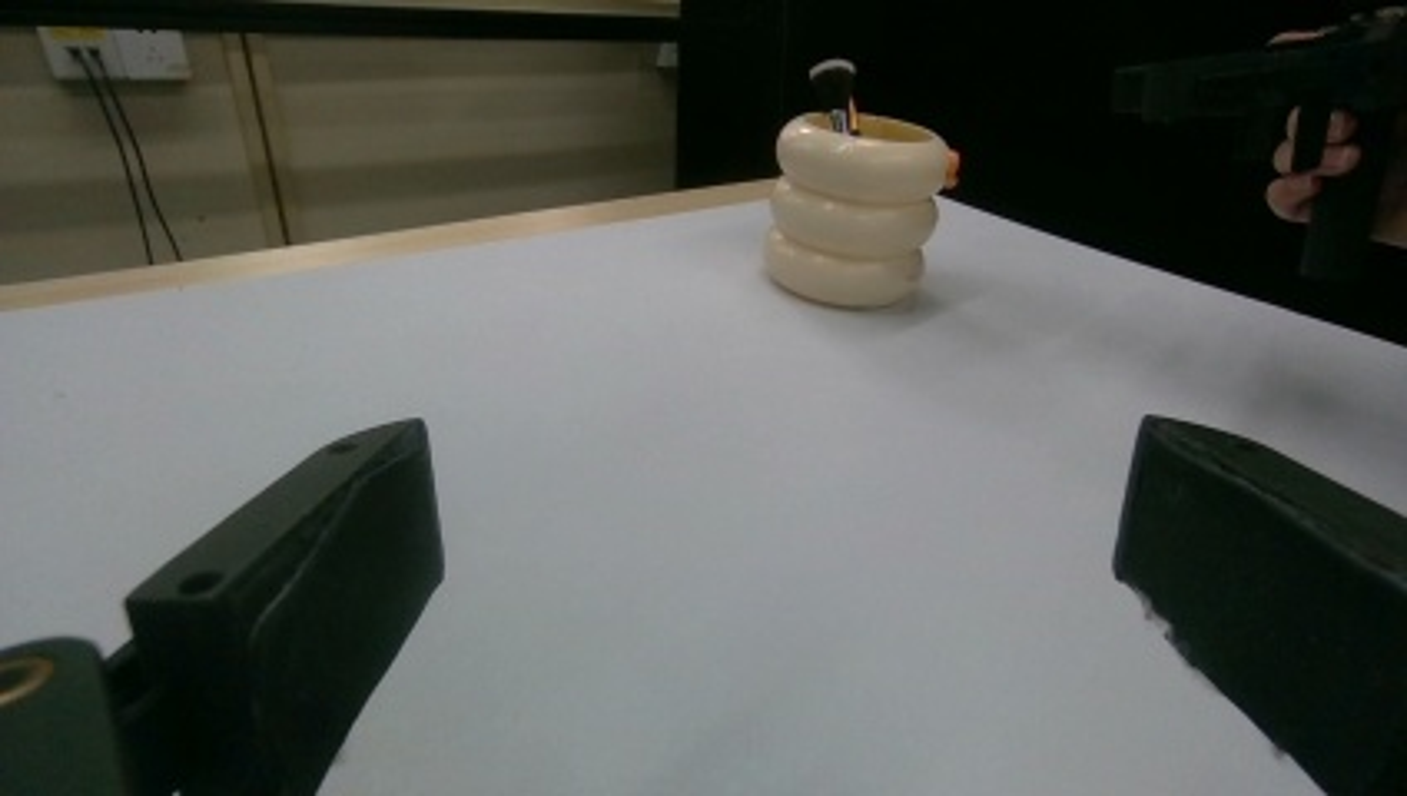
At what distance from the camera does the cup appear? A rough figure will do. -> About 39 cm.
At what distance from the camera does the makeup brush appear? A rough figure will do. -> About 44 cm.
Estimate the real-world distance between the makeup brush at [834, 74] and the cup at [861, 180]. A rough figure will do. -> About 9 cm.
